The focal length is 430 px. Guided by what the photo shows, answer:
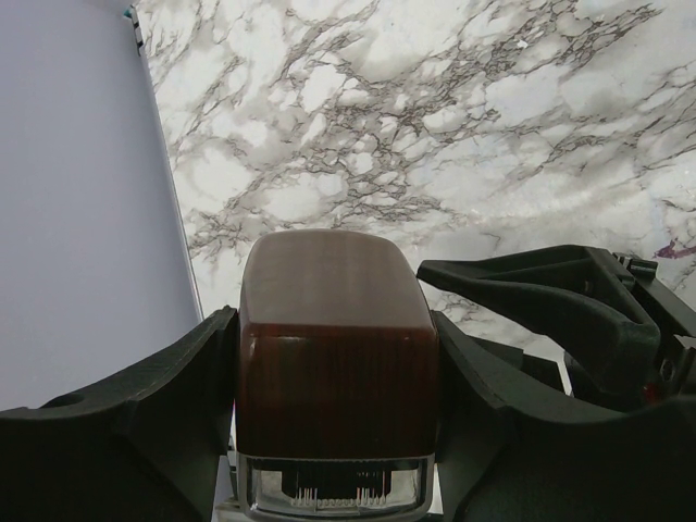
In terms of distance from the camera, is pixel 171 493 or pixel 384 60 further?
pixel 384 60

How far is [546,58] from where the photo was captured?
338mm

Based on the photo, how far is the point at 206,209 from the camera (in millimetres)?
560

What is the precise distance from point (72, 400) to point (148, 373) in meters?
0.018

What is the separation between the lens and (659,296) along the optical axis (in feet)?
0.540

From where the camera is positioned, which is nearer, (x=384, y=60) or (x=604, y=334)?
(x=604, y=334)

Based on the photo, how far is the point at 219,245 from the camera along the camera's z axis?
55.3 cm

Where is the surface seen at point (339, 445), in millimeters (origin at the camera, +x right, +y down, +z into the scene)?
(-3, 42, 101)

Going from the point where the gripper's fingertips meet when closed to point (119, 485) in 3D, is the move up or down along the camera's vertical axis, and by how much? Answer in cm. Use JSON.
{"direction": "down", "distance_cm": 1.7}

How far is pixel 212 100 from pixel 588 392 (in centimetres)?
52.3

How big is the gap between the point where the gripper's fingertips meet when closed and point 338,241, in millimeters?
28

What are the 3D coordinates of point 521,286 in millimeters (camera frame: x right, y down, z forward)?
(68, 8, 170)

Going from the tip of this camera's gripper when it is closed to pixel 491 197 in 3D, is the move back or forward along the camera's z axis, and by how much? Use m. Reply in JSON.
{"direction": "forward", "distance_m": 0.220}

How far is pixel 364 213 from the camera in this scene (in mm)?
436

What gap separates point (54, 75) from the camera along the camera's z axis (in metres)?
0.540

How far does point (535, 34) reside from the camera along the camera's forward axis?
34.0 centimetres

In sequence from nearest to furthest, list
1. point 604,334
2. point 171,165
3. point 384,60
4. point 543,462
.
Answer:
point 543,462 → point 604,334 → point 384,60 → point 171,165

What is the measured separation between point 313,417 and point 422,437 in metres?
0.027

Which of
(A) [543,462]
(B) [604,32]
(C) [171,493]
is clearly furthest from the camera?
(B) [604,32]

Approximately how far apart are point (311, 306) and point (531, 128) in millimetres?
312

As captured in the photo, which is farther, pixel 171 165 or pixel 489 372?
pixel 171 165

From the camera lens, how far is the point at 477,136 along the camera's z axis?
37.1 cm

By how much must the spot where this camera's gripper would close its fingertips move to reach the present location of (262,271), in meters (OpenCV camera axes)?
(-0.020, -0.017, -0.022)

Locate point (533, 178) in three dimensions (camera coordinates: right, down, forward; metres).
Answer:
(0.150, -0.072, 0.351)

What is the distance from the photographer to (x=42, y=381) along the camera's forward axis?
456 millimetres

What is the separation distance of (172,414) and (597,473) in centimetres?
7.6

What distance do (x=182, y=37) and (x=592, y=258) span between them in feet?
1.901
